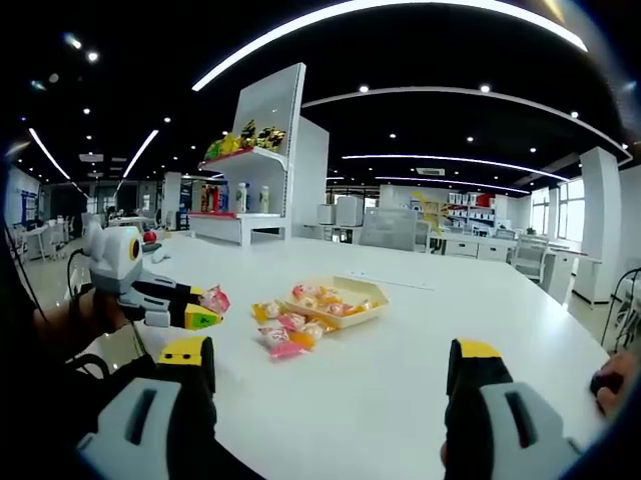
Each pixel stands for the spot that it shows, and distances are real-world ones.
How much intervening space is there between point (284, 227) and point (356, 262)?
636 mm

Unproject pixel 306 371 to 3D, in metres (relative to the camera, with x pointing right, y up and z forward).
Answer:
(-0.029, -0.165, 0.231)

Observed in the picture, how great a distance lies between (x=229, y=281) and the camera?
0.528 m

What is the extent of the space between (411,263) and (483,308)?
461 millimetres

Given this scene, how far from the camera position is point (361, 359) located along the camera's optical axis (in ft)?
0.851

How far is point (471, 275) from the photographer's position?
0.665m

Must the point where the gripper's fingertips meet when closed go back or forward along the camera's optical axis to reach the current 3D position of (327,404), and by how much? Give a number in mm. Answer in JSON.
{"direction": "forward", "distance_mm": 48}

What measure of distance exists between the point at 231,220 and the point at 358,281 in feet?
2.749

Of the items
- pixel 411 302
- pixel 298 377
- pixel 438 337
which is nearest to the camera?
pixel 298 377

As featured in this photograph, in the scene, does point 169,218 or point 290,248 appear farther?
point 169,218

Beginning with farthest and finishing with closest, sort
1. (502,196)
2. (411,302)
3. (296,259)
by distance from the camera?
(502,196) > (296,259) > (411,302)

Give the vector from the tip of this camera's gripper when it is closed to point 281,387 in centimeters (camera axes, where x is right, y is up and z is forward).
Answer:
(-6.6, -11.4, 6.9)

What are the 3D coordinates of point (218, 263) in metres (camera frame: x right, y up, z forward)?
(-0.404, -0.082, 0.695)

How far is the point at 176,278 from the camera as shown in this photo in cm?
49.1

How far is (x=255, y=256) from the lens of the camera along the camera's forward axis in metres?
0.852

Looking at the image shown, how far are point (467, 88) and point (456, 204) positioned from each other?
12.779 feet

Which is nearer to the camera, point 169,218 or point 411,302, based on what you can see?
point 411,302

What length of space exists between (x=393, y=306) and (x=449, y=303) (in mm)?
149

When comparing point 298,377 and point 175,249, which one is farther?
point 175,249

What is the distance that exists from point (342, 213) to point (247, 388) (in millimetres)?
2679

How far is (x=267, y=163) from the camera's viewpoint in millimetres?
1214

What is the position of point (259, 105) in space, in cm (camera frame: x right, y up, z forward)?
(-54.5, 106.4, 134.3)

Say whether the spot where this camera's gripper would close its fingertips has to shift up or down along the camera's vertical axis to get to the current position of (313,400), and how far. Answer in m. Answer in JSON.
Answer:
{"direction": "down", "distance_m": 0.118}

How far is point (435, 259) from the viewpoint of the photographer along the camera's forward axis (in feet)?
3.100

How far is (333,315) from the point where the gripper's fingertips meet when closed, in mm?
206

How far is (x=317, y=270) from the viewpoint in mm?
708

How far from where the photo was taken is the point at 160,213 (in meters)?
5.297
